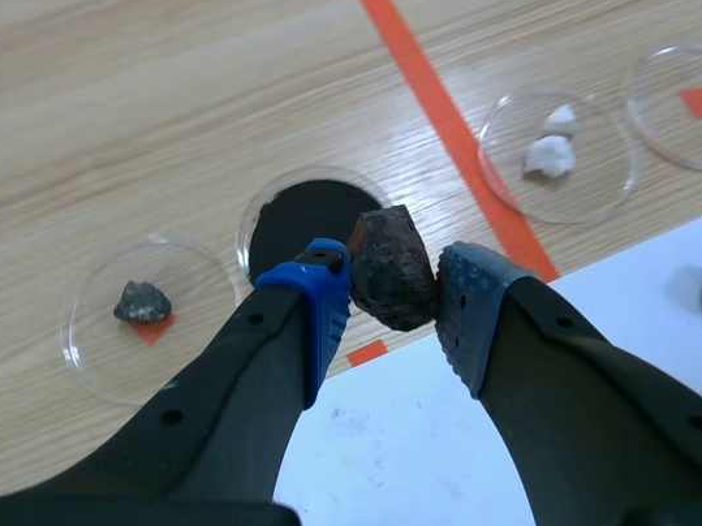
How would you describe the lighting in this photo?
Bright, with some glare on the tabletop

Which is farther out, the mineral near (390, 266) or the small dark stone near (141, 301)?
the small dark stone

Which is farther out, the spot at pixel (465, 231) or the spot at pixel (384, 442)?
the spot at pixel (465, 231)

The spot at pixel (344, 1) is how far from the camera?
35.8 cm

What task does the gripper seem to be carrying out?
It seems to be picking up and moving a rock, perhaps to sort it into one of the dishes.

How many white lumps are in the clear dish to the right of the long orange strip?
There are two white lumps in that dish.

